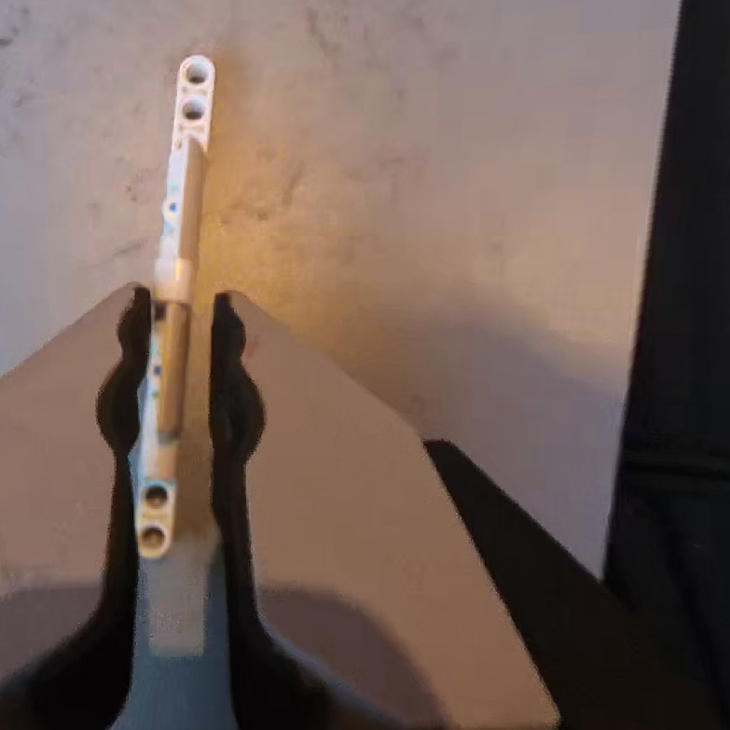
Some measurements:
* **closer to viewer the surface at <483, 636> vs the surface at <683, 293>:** The surface at <483, 636>
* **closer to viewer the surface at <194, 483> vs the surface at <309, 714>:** The surface at <309, 714>
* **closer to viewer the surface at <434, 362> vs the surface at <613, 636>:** The surface at <613, 636>
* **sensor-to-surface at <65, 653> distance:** 2.5 inches
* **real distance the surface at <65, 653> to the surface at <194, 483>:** 3.5 inches
